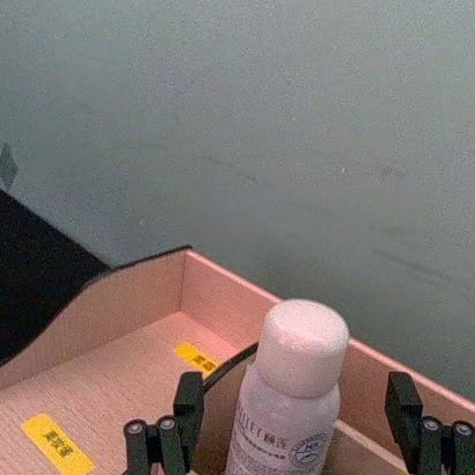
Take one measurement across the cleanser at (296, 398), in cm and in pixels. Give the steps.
Real size ≈ 4.3 cm
Opposite edges: (240, 389), (339, 406)
Size in pixels = sqrt((339 - 240)^2 + (406 - 389)^2) = 100 px
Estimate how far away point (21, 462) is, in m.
0.22
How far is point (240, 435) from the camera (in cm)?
19.7
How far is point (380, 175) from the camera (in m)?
0.33
